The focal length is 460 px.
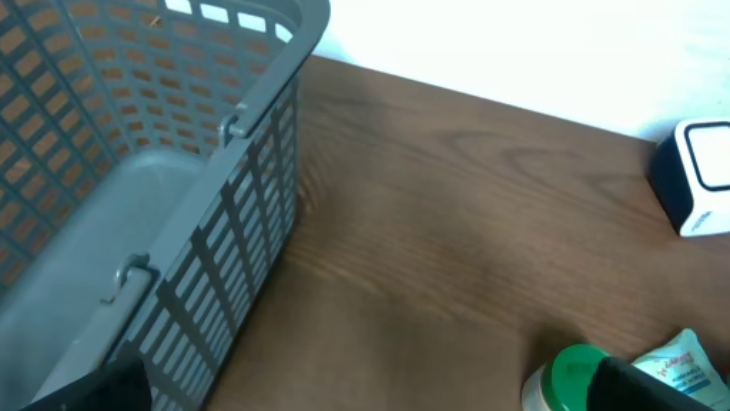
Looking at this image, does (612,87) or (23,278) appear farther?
(612,87)

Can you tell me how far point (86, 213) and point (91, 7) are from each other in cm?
21.6

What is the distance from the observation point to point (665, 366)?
43.3 centimetres

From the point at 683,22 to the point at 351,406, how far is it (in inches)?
21.53

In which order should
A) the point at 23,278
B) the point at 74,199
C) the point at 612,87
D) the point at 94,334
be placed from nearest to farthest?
the point at 94,334, the point at 23,278, the point at 74,199, the point at 612,87

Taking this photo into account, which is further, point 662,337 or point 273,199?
point 662,337

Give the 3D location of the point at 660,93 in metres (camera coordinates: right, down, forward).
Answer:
(0.378, -0.143, 0.590)

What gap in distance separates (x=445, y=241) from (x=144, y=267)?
387 millimetres

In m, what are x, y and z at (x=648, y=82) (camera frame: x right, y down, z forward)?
(0.357, -0.155, 0.584)

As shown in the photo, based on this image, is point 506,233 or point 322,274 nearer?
point 322,274

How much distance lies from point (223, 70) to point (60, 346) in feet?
1.001

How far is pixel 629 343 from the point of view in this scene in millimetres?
479

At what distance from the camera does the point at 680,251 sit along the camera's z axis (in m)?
0.543

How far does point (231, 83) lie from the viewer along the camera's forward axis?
0.435 meters

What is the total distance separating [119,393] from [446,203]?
0.508 meters

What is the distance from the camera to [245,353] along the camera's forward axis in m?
0.460

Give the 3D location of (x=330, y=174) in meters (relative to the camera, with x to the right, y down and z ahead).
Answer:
(-0.045, -0.038, 0.592)

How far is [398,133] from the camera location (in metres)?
0.636

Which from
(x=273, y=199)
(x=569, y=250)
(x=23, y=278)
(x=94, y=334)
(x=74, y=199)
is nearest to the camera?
(x=94, y=334)

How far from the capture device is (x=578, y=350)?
0.382 metres

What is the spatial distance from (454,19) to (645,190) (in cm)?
33.2

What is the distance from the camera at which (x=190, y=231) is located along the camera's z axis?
9.05 inches

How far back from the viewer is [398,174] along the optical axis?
1.953 ft
